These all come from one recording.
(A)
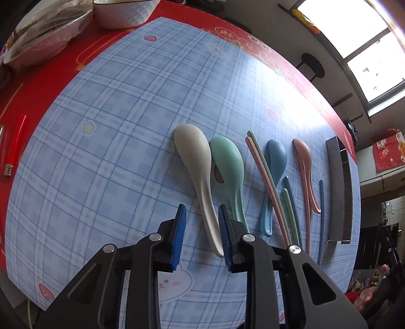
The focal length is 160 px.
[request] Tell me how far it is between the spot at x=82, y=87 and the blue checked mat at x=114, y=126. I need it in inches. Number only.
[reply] 3.4
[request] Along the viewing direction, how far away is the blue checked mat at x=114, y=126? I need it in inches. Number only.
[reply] 5.7
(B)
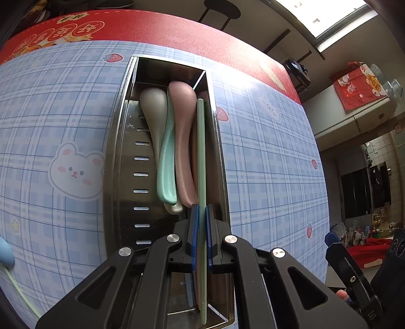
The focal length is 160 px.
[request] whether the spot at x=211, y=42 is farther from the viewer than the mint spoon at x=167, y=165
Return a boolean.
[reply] True
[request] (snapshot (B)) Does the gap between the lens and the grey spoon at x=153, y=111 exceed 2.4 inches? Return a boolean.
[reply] True
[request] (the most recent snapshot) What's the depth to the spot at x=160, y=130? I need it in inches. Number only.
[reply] 5.8
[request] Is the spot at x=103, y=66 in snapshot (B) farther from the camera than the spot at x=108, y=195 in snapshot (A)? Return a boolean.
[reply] True
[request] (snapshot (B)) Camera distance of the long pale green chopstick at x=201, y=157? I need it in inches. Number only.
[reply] 5.2
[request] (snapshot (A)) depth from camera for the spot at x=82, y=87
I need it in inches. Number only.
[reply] 5.4
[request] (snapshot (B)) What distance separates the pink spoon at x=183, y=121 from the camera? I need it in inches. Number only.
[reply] 5.9
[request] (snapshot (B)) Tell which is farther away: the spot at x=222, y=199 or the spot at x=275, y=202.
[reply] spot at x=275, y=202
